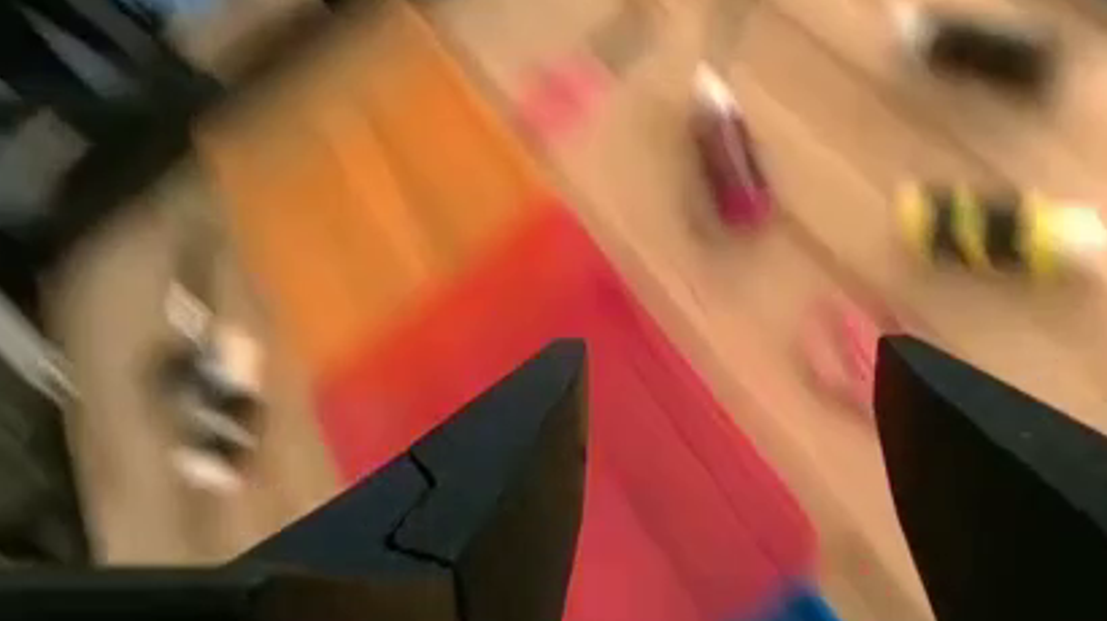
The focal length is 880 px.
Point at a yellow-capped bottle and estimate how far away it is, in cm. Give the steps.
Pixel: (1013, 230)
Endpoints: (997, 269), (1007, 194)
Size in the image = √((1007 - 997)² + (269 - 194)²) = 76 px
Physical size ≈ 3.9 cm
Distance = focal length × physical size / size in the image = 880 × 3.9 / 76 = 45.2 cm
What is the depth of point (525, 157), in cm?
61.6
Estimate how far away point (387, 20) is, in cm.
72.5
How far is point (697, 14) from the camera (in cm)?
62.7
